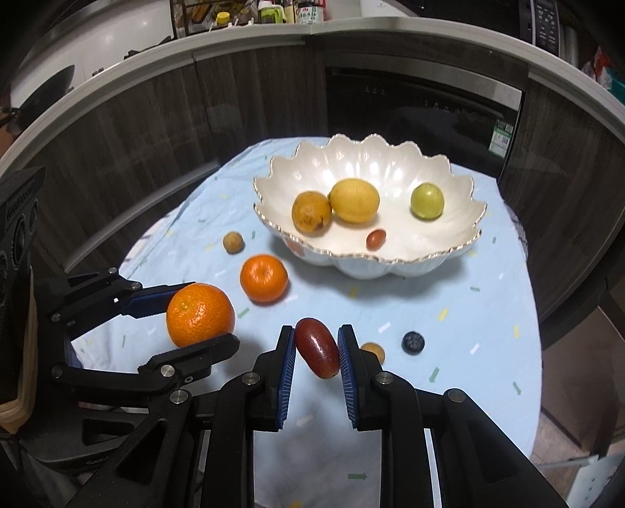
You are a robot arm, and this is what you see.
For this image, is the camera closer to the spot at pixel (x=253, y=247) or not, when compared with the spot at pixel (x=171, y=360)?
no
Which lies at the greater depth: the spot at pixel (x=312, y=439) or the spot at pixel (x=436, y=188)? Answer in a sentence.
The spot at pixel (x=436, y=188), it's more distant.
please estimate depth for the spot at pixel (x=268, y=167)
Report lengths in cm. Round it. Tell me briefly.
Estimated at 43 cm.
